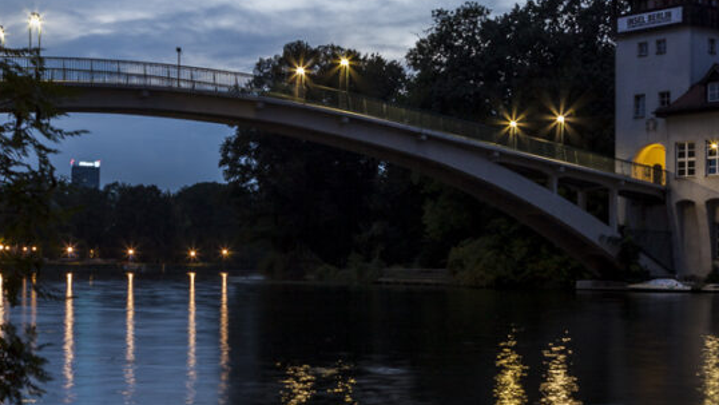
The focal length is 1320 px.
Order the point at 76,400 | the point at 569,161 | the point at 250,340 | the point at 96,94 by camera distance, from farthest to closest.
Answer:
the point at 569,161 → the point at 96,94 → the point at 250,340 → the point at 76,400

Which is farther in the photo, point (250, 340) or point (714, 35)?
point (714, 35)

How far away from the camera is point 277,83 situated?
195ft

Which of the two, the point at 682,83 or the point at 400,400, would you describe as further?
the point at 682,83

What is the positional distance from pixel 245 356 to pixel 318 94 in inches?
1603

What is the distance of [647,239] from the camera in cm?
7016

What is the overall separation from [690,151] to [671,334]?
4175 centimetres

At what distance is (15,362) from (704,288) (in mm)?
58175

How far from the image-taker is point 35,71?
26.4 ft

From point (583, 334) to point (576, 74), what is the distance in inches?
2018

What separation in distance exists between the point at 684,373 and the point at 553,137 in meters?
60.2

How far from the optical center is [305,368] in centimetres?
2122

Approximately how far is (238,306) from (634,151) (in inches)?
1375

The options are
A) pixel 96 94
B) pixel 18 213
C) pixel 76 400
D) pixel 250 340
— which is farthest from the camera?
pixel 96 94

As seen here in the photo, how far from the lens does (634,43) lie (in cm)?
7346

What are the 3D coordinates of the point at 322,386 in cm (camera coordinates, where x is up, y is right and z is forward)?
(-254, -51, 1812)

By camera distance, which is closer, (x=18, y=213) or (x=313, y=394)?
(x=18, y=213)

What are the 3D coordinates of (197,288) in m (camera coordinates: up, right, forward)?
(-4.75, -9.02, 73.16)

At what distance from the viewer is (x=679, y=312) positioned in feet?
140

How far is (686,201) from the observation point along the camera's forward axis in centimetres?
7041

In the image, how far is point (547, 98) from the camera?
79.3 meters

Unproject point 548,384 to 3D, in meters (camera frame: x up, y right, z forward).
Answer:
(-2.57, 2.67, 18.74)

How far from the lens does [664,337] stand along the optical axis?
29518mm
